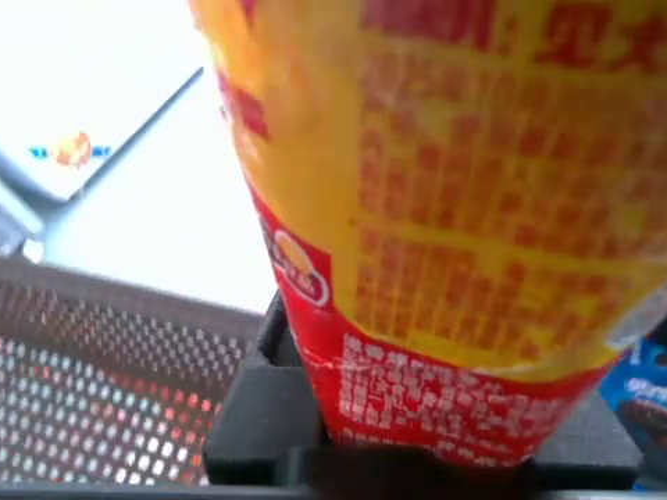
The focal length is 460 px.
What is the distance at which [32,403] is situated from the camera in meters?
0.34

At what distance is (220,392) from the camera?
31.0 centimetres

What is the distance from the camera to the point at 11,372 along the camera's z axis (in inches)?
13.90

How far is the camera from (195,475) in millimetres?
291

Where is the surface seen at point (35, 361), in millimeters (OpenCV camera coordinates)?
(-229, 86, 356)

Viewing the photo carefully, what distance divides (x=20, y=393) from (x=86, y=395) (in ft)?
0.17

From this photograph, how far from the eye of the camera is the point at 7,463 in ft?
1.03

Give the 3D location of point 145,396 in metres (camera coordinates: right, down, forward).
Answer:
(-0.134, 0.105, 0.327)

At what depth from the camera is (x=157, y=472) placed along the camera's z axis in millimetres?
296

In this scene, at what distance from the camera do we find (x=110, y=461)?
30.4 cm

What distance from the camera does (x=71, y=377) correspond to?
34.4cm

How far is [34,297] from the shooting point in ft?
1.04

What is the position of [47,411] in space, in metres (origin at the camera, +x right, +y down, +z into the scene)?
(-0.204, 0.116, 0.330)
